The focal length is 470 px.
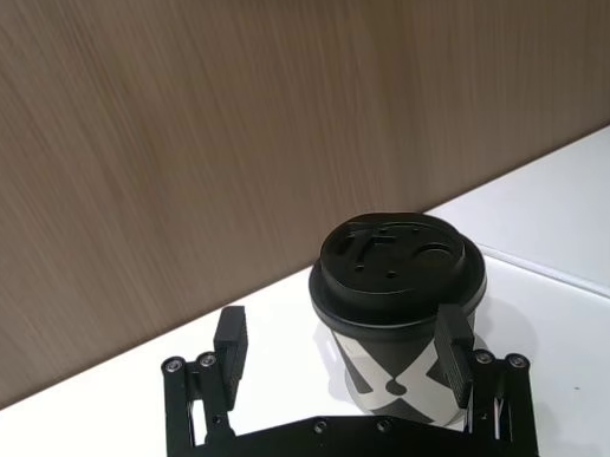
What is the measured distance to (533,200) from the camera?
427 millimetres

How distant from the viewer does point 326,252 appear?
227 millimetres

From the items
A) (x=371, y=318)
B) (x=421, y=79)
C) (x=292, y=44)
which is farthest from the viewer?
(x=421, y=79)

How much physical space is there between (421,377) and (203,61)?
0.245 metres

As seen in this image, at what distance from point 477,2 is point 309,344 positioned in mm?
319

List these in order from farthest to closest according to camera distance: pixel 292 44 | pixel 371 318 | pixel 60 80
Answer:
pixel 292 44
pixel 60 80
pixel 371 318

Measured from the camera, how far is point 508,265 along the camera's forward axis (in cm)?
35.8

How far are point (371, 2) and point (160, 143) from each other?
19.3 cm

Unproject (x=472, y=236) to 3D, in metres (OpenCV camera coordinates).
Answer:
(0.145, 0.007, 0.397)

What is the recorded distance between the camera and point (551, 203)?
16.45 inches

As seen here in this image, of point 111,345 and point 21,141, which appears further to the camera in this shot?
point 111,345

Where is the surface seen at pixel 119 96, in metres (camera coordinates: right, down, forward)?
(-0.121, -0.087, 0.308)

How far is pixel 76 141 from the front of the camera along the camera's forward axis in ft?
1.009

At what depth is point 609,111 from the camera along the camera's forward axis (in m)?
0.531

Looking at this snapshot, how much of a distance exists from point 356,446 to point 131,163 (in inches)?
10.72

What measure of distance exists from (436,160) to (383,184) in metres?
0.062

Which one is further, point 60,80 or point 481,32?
point 481,32

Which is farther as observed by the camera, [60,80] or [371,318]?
[60,80]

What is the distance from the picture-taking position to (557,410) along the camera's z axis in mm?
245

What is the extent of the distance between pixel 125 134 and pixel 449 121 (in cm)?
28.5

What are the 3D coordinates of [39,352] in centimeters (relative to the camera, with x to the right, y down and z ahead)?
(-19.8, 9.3, 35.5)

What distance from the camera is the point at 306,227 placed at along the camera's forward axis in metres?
0.413

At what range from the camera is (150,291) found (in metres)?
0.374
